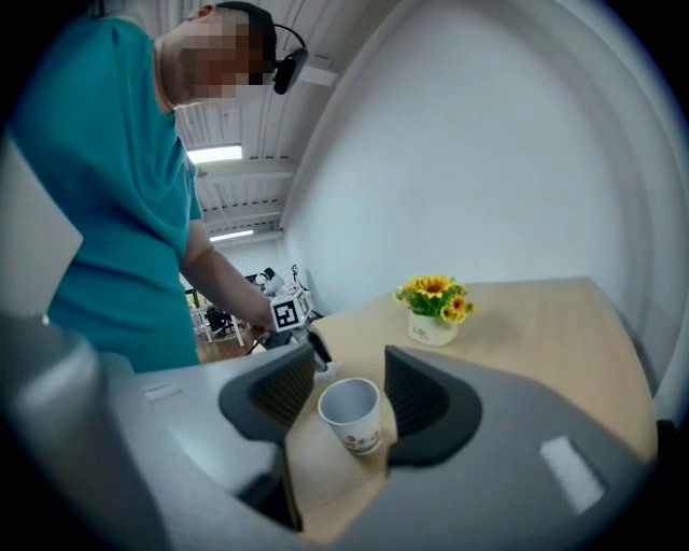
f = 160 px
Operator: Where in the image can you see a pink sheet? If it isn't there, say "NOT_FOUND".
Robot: NOT_FOUND
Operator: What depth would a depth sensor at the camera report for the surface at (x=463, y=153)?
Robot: 54.8 centimetres, roughly.
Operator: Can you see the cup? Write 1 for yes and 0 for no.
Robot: 1
